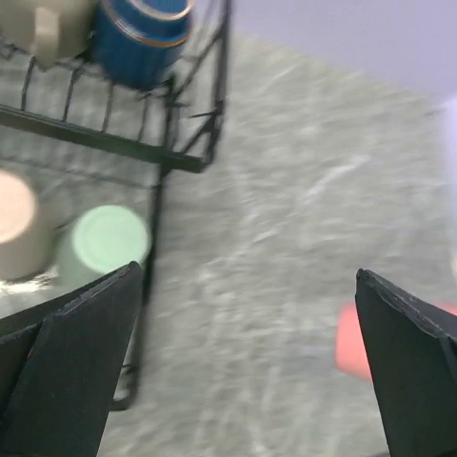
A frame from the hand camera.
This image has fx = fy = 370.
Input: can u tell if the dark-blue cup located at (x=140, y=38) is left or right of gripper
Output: left
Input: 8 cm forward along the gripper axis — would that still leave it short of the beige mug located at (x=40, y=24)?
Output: yes
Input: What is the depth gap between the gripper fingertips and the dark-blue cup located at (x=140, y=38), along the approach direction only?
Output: 0.177 m
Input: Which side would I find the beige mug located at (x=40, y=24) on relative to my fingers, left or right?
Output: left
